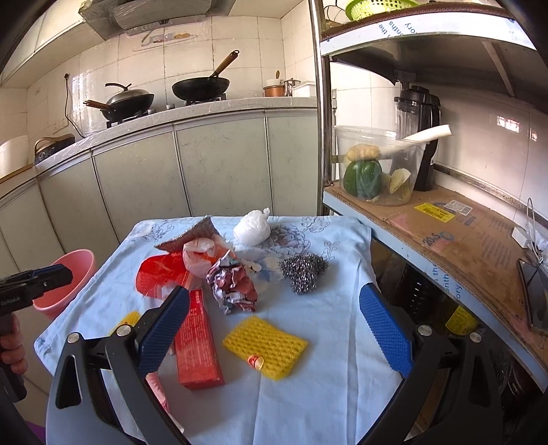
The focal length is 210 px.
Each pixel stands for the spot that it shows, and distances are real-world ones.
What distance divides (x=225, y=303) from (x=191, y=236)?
9.9 centimetres

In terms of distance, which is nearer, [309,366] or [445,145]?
[309,366]

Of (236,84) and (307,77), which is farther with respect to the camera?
(236,84)

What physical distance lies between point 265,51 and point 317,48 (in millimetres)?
1118

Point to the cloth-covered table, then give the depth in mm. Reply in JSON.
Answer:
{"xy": [343, 394], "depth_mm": 148}

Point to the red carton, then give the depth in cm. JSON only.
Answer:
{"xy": [197, 342], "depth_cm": 19.1}

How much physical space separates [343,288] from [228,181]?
0.756 metres

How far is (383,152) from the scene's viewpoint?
354mm

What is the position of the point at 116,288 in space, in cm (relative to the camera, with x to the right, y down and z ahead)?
(-28.4, 11.2, 28.5)

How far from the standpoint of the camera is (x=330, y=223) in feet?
1.303

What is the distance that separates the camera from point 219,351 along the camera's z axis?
0.669 feet

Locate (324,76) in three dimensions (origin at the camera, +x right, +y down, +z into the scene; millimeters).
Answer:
(117, -357, 398)

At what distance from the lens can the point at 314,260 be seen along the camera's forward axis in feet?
0.929

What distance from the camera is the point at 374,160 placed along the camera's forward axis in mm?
374

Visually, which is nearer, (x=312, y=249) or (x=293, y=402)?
(x=293, y=402)

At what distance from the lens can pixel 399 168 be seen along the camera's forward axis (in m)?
0.366

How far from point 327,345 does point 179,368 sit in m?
0.162

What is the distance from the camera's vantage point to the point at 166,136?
716 mm

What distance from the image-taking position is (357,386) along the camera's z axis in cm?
15.1
